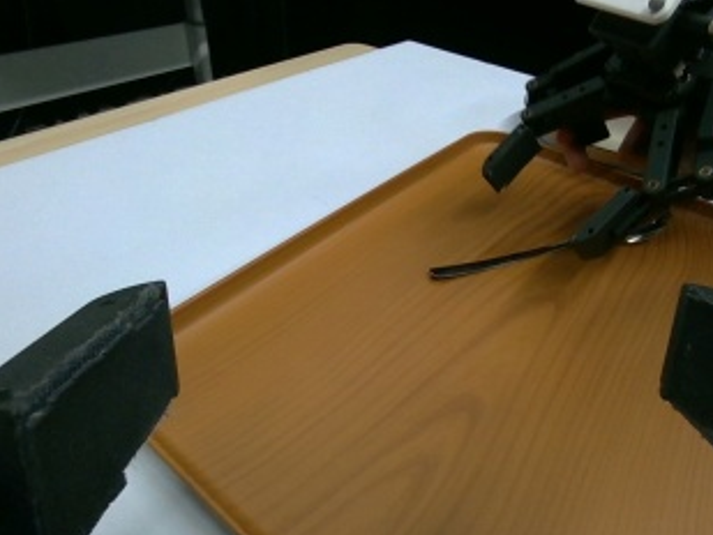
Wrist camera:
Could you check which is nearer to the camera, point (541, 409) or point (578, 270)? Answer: point (541, 409)
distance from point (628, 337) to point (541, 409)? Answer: around 7.9 centimetres
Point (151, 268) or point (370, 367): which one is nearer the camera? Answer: point (370, 367)
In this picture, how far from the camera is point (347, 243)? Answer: around 32.8 centimetres
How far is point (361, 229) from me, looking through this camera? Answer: around 33.9 centimetres
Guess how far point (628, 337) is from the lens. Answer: around 27.1 centimetres
